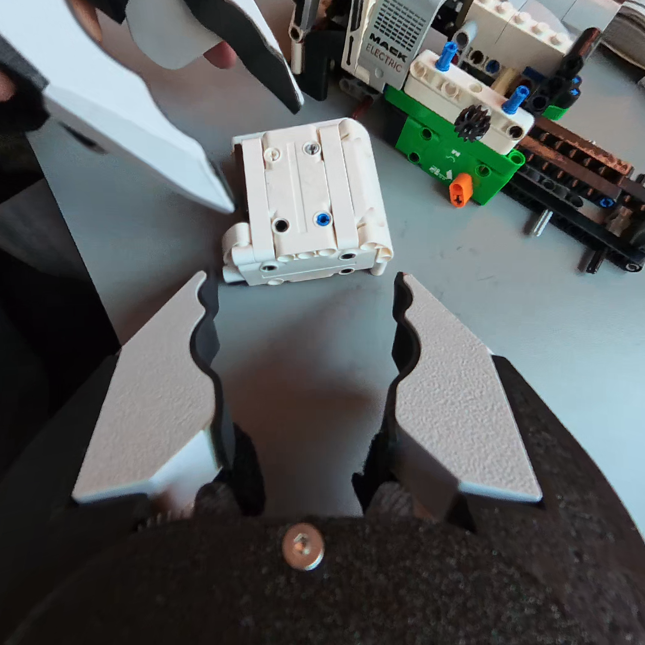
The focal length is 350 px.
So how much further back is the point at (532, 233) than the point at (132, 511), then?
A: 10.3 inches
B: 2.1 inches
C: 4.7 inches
C: 4.7 inches
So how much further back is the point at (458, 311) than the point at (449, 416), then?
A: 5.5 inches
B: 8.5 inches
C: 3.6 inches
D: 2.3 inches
C: 3.6 inches
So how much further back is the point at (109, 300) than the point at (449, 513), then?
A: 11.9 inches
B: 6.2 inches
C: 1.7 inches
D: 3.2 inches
D: 3.2 inches
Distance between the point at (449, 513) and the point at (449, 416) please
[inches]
0.7 inches
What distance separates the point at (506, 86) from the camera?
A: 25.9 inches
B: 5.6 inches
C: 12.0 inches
B: 5.6 inches
